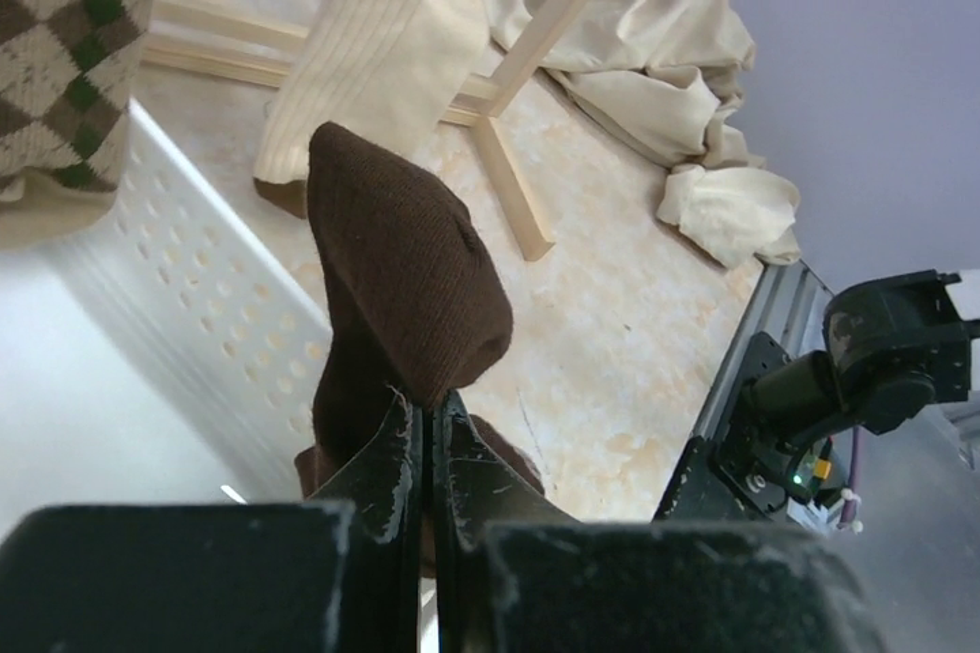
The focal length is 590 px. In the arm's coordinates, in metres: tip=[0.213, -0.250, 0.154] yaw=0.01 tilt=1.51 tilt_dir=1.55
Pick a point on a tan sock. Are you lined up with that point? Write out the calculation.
Tan sock: at (14, 68)
Spot straight below the gripper: (430, 402)
Gap right in the image: about -0.127 m
Gap up in the image: about 0.091 m
Image right, in the arm's axes = (cos(yaw), sin(yaw)) = (cos(0.01), sin(0.01)) = (1.000, 0.010)
Image up, in the arm's axes = (-sin(yaw), cos(yaw)) = (-0.010, 1.000)
Move = gap right * image right + gap up * image up = -0.127 * (1.000, 0.010) + 0.091 * (-0.010, 1.000) = (-0.128, 0.090) m
Goal = tip + move = (0.213, -0.250) + (-0.128, 0.090) = (0.085, -0.160) m
Distance to move = sqrt((-0.128)^2 + 0.090^2) = 0.156 m
Lined up (within 0.02 m)? 0.156 >= 0.02, so no
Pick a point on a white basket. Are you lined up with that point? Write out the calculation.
White basket: at (90, 367)
Spot straight below the gripper: (430, 402)
Gap right in the image: about -0.094 m
Gap up in the image: about 0.061 m
Image right, in the arm's axes = (cos(yaw), sin(yaw)) = (cos(0.01), sin(0.01)) = (1.000, 0.010)
Image up, in the arm's axes = (-sin(yaw), cos(yaw)) = (-0.010, 1.000)
Move = gap right * image right + gap up * image up = -0.094 * (1.000, 0.010) + 0.061 * (-0.010, 1.000) = (-0.095, 0.060) m
Goal = tip + move = (0.213, -0.250) + (-0.095, 0.060) = (0.118, -0.190) m
Distance to move = sqrt((-0.095)^2 + 0.060^2) = 0.112 m
Lined up (within 0.02 m)? 0.112 >= 0.02, so no
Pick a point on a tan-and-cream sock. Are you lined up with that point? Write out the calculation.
Tan-and-cream sock: at (389, 53)
Spot straight below the gripper: (430, 402)
Gap right in the image: about -0.012 m
Gap up in the image: about 0.182 m
Image right, in the arm's axes = (cos(yaw), sin(yaw)) = (cos(0.01), sin(0.01)) = (1.000, 0.010)
Image up, in the arm's axes = (-sin(yaw), cos(yaw)) = (-0.010, 1.000)
Move = gap right * image right + gap up * image up = -0.012 * (1.000, 0.010) + 0.182 * (-0.010, 1.000) = (-0.014, 0.182) m
Goal = tip + move = (0.213, -0.250) + (-0.014, 0.182) = (0.199, -0.068) m
Distance to move = sqrt((-0.014)^2 + 0.182^2) = 0.183 m
Lined up (within 0.02 m)? 0.183 >= 0.02, so no
